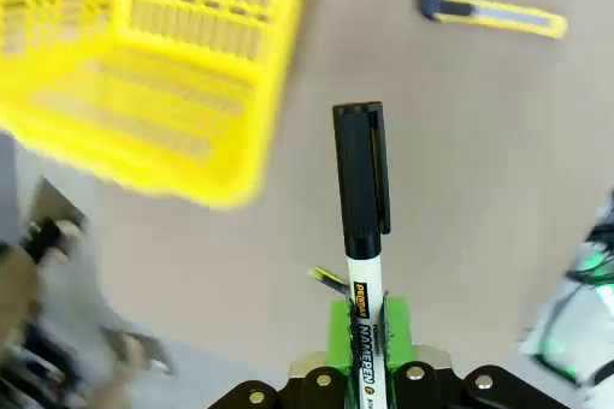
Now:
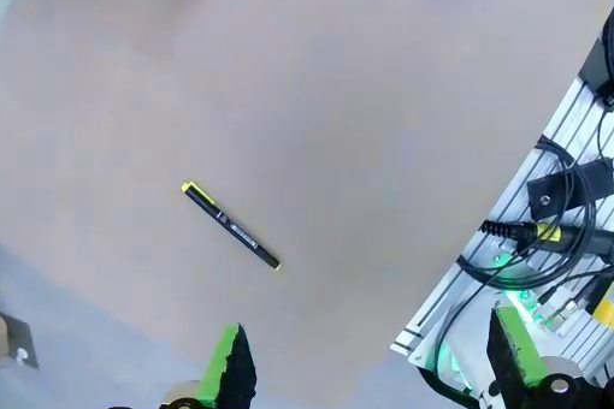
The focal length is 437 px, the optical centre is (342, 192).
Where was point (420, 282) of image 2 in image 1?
[522, 309]
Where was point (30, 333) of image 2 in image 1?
[164, 346]
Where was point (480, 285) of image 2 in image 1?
[578, 285]
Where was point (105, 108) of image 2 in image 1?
[226, 219]
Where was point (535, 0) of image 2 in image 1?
[601, 56]
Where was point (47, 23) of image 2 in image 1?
hidden
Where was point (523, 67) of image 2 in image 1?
[596, 123]
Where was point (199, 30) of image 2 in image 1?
[296, 145]
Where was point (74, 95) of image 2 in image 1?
[193, 211]
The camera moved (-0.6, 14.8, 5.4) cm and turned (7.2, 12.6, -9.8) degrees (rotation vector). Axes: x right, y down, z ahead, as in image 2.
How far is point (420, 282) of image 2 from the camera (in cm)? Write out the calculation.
Same point in image 1: (522, 309)
Lens distortion: too large to triangulate
Depth by eye: about 48.2 cm
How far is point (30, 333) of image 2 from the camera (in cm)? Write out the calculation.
Same point in image 1: (164, 346)
Lens distortion: too large to triangulate
Depth by eye: about 150.5 cm
